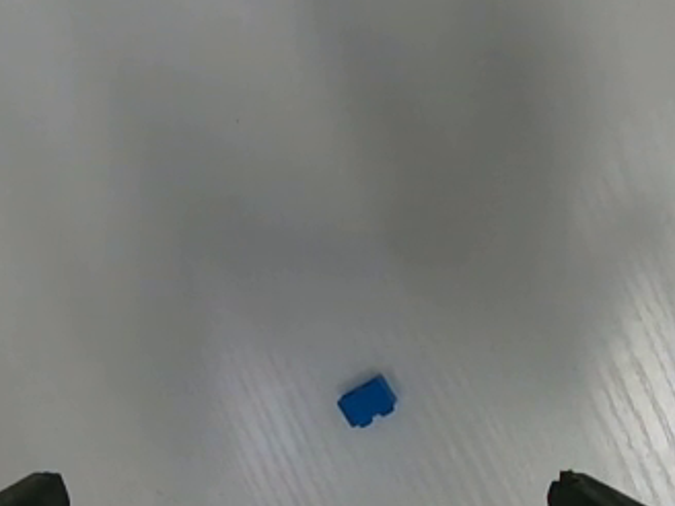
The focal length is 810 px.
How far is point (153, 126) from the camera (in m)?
0.254
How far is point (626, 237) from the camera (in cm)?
23.0
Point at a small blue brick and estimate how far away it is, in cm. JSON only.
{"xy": [371, 402], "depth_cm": 25.5}
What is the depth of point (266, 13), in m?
0.238
